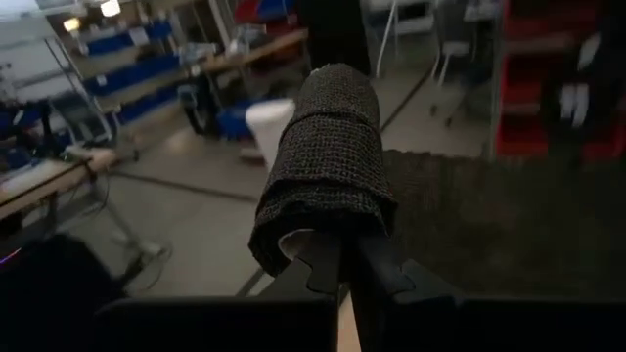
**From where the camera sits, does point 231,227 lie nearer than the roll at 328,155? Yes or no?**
No.

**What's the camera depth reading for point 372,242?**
Roughly 0.08 metres.

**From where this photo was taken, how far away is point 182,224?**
Roughly 2.85 metres.

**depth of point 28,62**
Roughly 4.46 metres.

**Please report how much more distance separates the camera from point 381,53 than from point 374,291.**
Roughly 5.38 metres.

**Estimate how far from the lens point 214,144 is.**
Roughly 4.42 metres.

